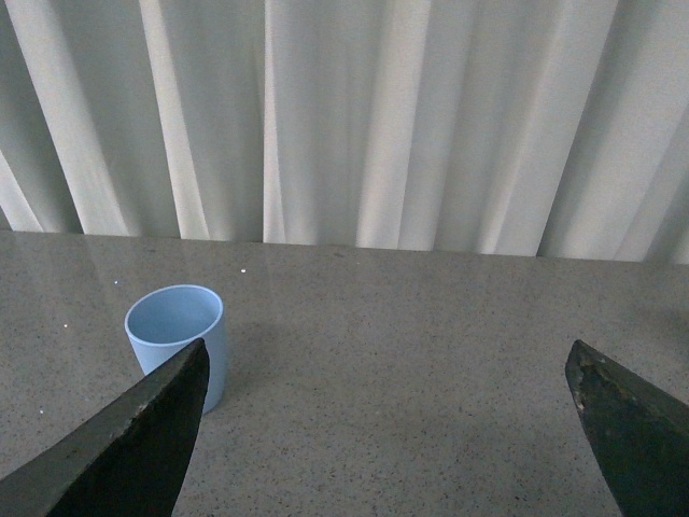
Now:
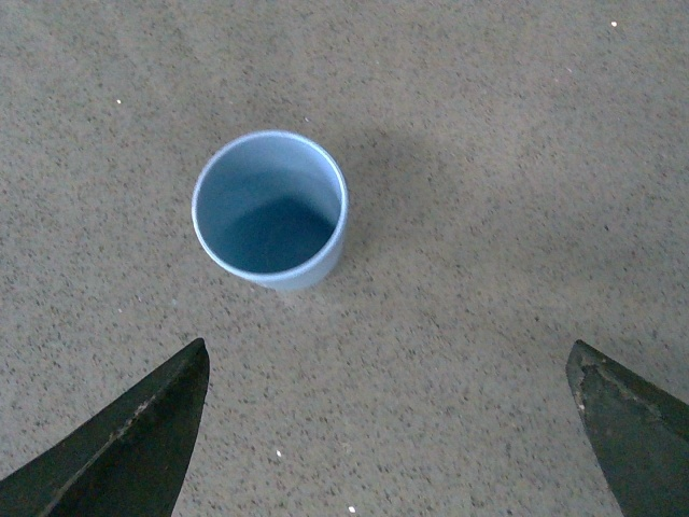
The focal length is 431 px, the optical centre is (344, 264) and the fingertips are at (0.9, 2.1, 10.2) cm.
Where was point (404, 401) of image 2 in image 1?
[282, 487]
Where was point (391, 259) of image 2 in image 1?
[266, 391]
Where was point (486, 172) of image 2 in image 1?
[327, 336]
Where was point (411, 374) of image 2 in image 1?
[286, 465]
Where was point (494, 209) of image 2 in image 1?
[336, 354]
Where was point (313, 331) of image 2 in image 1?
[204, 447]
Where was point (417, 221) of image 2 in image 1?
[283, 367]
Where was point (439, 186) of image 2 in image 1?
[297, 347]
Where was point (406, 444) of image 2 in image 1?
out of view
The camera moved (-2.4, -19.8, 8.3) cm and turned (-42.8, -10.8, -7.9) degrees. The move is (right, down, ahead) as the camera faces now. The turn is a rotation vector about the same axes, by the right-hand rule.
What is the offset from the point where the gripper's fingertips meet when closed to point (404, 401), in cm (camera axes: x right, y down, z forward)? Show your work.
Match in image 1: (282, 487)
Lens distortion: small
Corrected for the turn = (282, 487) rotated by (42.8, 10.8, 7.9) degrees = (363, 140)
Parallax in y = 140 - 401 = -261 px
Pixels from centre = 140 - 264 = -124 px
Depth = (focal length * move down - pixels from centre * move ahead) / parallax = (431 * (-19.8) - (-124) * 8.3) / (-261) = (-8533.8 - (-1029.2)) / (-261) = -7504.6 / (-261) = 28.8 cm
Right of the camera = (x - centre x) * depth / focal length = (404 - 344) * 28.8 / 431 = 4.0 cm
Down from the camera = (y - centre y) * depth / focal length = (401 - 264) * 28.8 / 431 = 9.2 cm
Offset = (right, down, depth) - fingertips = (4.0, 9.2, 28.8) - (0.9, 2.1, 10.2) = (3.1, 7.1, 18.6) cm
If I closed now, would that point be between the fingertips? no
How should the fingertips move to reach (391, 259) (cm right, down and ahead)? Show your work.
Match in image 1: (266, 391)
Lens distortion: small
Corrected for the turn = (266, 391) rotated by (42.8, 10.8, 7.9) degrees = (356, 44)
Parallax in y = 44 - 259 = -215 px
Pixels from centre = 44 - 264 = -220 px
Depth = (focal length * move down - pixels from centre * move ahead) / parallax = (431 * (-19.8) - (-220) * 8.3) / (-215) = (-8533.8 - (-1826)) / (-215) = -6707.8 / (-215) = 31.2 cm
Right of the camera = (x - centre x) * depth / focal length = (391 - 344) * 31.2 / 431 = 3.4 cm
Down from the camera = (y - centre y) * depth / focal length = (259 - 264) * 31.2 / 431 = -0.4 cm
Offset = (right, down, depth) - fingertips = (3.4, -0.4, 31.2) - (0.9, 2.1, 10.2) = (2.5, -2.5, 21.0) cm
If I closed now, would that point be between the fingertips? no
